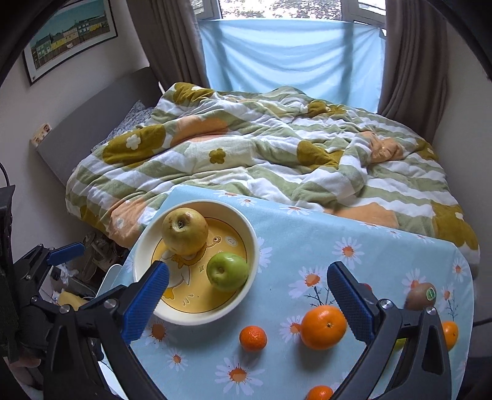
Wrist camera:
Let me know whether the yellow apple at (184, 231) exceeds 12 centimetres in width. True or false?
False
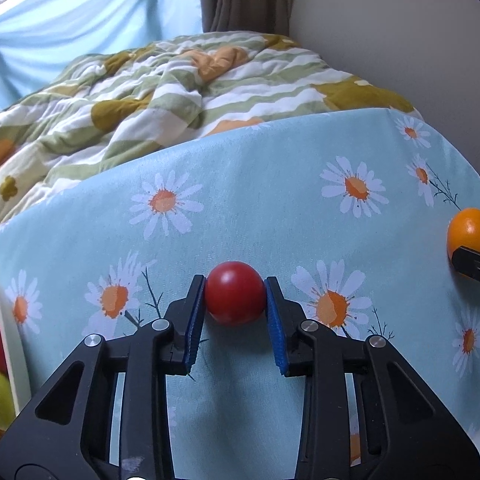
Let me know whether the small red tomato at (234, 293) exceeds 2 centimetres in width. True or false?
True
